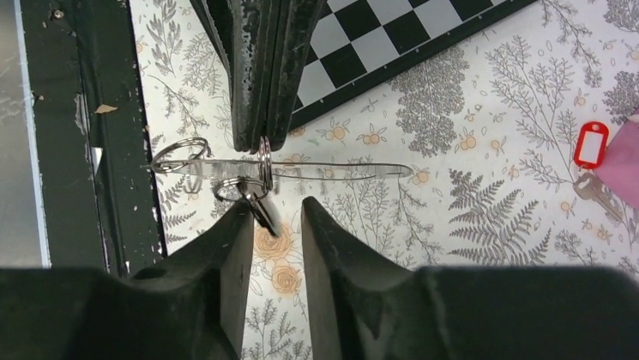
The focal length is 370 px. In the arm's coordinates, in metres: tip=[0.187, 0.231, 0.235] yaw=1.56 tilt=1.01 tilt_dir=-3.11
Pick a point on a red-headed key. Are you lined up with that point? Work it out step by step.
Red-headed key: at (592, 144)
Going straight down, the gripper lands at: (294, 206)
Gap right in the picture ≈ 0.293 m
Gap up in the picture ≈ 0.059 m
Picture right, in the arm's axes = (cos(yaw), sin(yaw)) = (cos(1.56), sin(1.56)) = (0.011, 1.000)
Picture up, in the arm's axes = (-sin(yaw), cos(yaw)) = (-1.000, 0.011)
Move = gap right × picture right + gap up × picture up = 0.293 × (0.011, 1.000) + 0.059 × (-1.000, 0.011) = (-0.056, 0.294) m
New position = tip + move = (0.187, 0.231) + (-0.056, 0.294) = (0.131, 0.525) m
Length of the move = √((-0.056)² + 0.294²) = 0.299 m
Lined up (within 0.02 m)? 0.299 ≥ 0.02, so no
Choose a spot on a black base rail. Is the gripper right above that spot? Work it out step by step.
Black base rail: at (96, 121)
Going straight down, the gripper lands at: (294, 206)
Gap right in the picture ≈ -0.212 m
Gap up in the picture ≈ 0.090 m
Picture right, in the arm's axes = (cos(yaw), sin(yaw)) = (cos(1.56), sin(1.56)) = (0.011, 1.000)
Picture up, in the arm's axes = (-sin(yaw), cos(yaw)) = (-1.000, 0.011)
Move = gap right × picture right + gap up × picture up = -0.212 × (0.011, 1.000) + 0.090 × (-1.000, 0.011) = (-0.092, -0.211) m
New position = tip + move = (0.187, 0.231) + (-0.092, -0.211) = (0.095, 0.020) m
Length of the move = √((-0.092)² + (-0.211)²) = 0.230 m
Lined up (within 0.02 m)? 0.230 ≥ 0.02, so no
